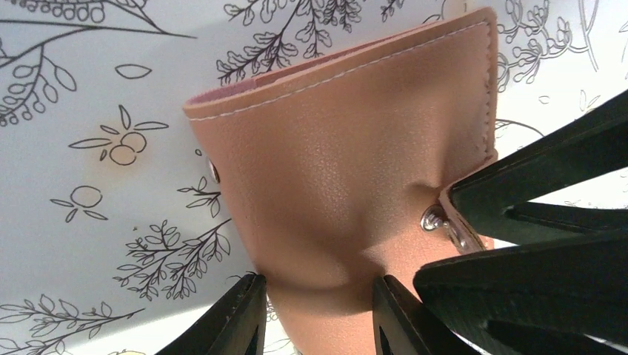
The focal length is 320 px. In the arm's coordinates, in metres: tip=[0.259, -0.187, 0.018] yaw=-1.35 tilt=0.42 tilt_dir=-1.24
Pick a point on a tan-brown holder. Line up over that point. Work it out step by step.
Tan-brown holder: pixel (338, 138)
Where the gripper would land: (321, 292)
Offset right in the image ~ 0.003 m
Offset up in the image ~ 0.049 m
Image right, in the arm's axes = (cos(yaw), sin(yaw)) = (cos(-1.35), sin(-1.35)) = (0.219, -0.976)
Image up, in the arm's axes = (-sin(yaw), cos(yaw)) = (0.976, 0.219)
Move = offset right * image right + offset up * image up = 0.003 * (0.219, -0.976) + 0.049 * (0.976, 0.219) = (0.048, 0.008) m
New position = tip + move = (0.259, -0.187) + (0.048, 0.008) = (0.307, -0.179) m
Length of the move = sqrt(0.048**2 + 0.008**2) = 0.049 m
Already lined up (within 0.02 m)? 0.049 >= 0.02, so no
